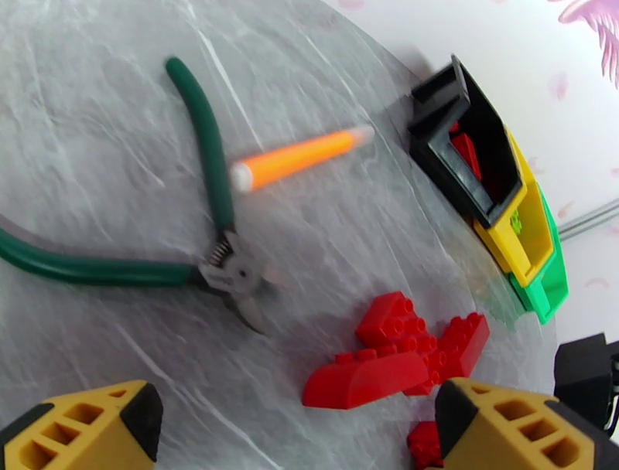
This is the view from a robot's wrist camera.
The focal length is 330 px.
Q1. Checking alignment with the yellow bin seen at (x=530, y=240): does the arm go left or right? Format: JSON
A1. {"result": "right"}

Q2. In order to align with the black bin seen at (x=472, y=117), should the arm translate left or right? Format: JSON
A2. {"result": "right"}

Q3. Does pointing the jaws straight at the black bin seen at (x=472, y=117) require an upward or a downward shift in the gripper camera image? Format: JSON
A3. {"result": "up"}

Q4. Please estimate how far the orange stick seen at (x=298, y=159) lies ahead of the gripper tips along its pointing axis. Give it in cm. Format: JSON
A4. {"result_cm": 12.1}

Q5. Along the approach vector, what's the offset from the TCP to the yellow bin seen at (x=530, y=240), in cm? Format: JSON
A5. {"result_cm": 25.3}

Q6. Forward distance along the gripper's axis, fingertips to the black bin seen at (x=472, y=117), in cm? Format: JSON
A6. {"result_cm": 34.0}

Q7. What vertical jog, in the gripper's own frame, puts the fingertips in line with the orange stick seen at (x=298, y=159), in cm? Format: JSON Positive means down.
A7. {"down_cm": -4.3}

